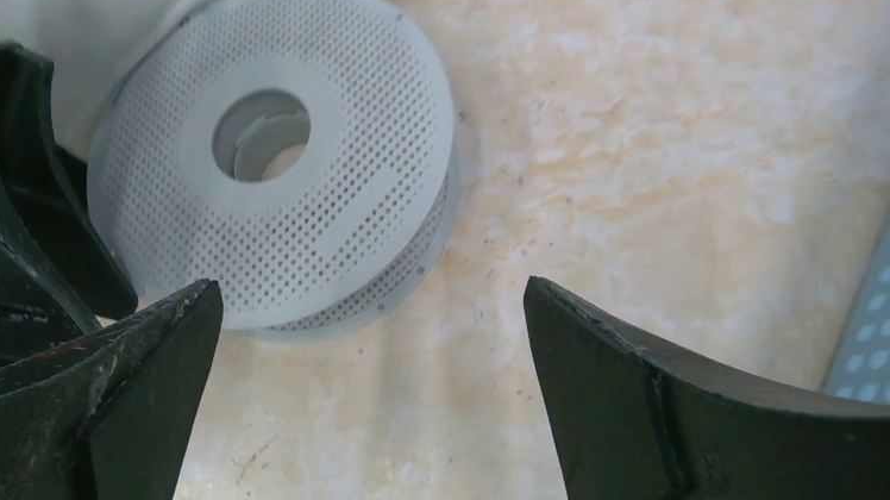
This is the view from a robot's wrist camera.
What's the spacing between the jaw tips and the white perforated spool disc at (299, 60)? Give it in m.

0.171 metres

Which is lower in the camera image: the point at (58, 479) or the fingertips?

the point at (58, 479)

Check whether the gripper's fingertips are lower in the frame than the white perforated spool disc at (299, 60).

yes

